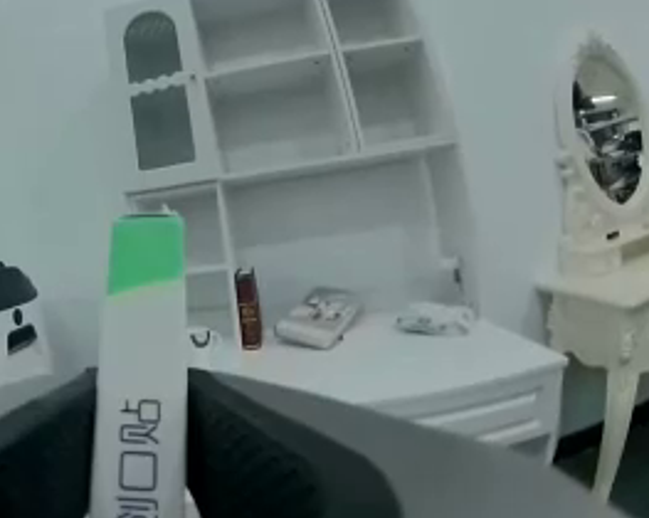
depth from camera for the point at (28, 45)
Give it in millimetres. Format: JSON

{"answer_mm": 1122}

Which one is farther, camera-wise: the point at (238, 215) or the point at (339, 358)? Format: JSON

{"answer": "point at (238, 215)"}

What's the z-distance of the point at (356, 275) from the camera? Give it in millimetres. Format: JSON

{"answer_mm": 1396}

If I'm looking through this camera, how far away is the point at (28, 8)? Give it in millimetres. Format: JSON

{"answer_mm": 1096}

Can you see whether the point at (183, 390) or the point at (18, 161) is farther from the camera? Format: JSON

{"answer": "point at (18, 161)"}

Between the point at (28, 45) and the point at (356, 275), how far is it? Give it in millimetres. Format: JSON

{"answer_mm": 1728}

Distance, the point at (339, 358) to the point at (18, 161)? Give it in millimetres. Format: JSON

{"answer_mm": 1472}

